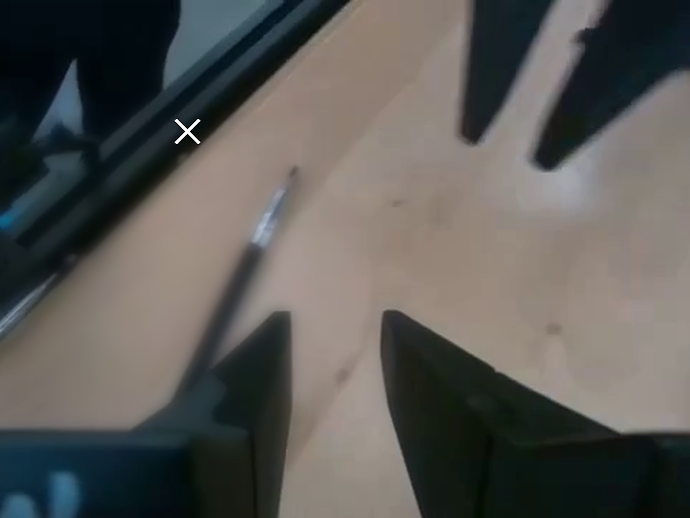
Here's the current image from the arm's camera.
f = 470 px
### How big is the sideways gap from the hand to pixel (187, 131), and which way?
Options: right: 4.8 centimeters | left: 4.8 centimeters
left: 4.8 centimeters

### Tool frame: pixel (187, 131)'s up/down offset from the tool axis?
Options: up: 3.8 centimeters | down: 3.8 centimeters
up: 3.8 centimeters

